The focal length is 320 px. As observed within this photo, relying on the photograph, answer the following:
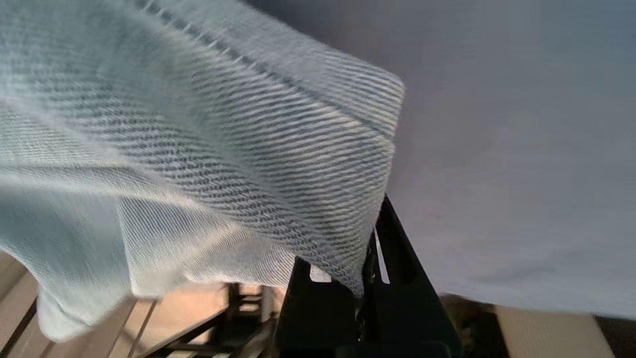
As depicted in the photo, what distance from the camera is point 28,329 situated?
1.227 meters
